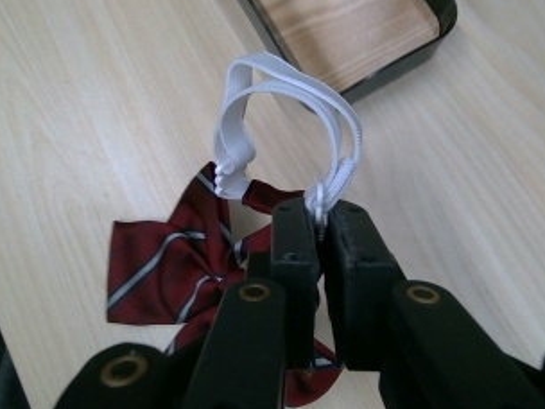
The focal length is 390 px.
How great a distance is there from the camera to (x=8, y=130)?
257 millimetres

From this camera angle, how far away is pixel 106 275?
0.791 ft

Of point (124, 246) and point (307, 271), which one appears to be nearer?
point (307, 271)

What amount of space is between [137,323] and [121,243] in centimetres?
4.9

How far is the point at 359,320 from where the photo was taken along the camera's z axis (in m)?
0.076

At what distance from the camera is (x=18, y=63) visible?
26.1 cm

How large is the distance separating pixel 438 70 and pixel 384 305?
0.698ft

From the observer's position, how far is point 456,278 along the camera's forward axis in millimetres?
227

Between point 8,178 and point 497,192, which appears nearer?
point 497,192

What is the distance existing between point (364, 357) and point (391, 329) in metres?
0.013

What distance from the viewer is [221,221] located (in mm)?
221

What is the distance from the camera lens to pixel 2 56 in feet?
0.862

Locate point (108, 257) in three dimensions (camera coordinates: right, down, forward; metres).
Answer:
(-0.101, 0.033, 0.242)

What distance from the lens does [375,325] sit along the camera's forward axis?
7.6 cm

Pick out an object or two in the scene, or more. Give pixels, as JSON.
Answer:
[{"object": "striped red bow tie", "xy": [167, 255]}]

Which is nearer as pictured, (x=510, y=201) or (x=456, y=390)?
(x=456, y=390)

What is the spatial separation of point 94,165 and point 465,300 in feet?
0.791

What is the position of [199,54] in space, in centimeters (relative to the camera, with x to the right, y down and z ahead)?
(-4.7, -9.7, 25.2)
